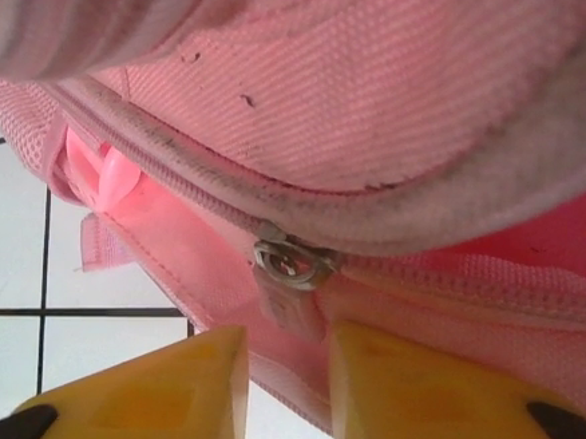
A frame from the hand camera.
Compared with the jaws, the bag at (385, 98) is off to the right.
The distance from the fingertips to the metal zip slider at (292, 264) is 2 centimetres.
